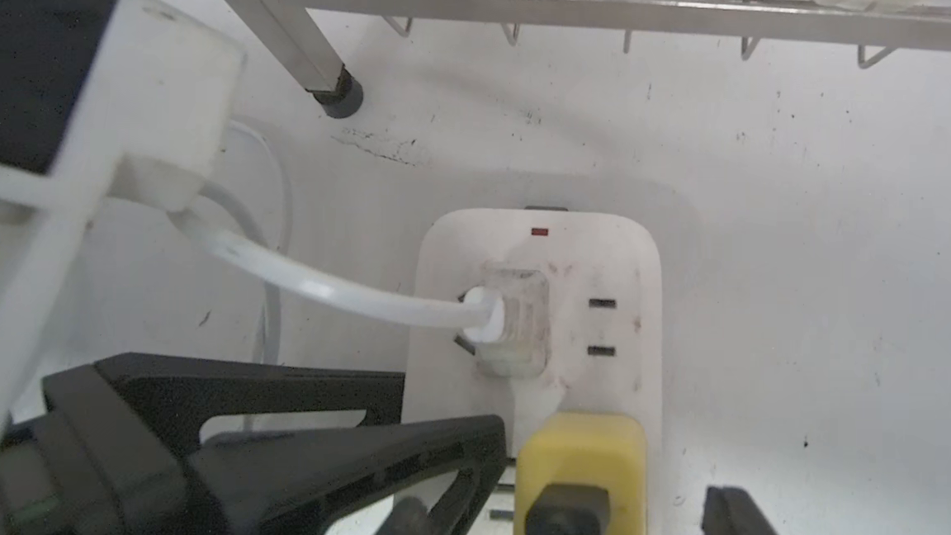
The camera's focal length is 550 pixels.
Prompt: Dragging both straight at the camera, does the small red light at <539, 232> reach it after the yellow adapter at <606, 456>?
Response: yes

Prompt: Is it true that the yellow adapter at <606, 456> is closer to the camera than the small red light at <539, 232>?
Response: yes

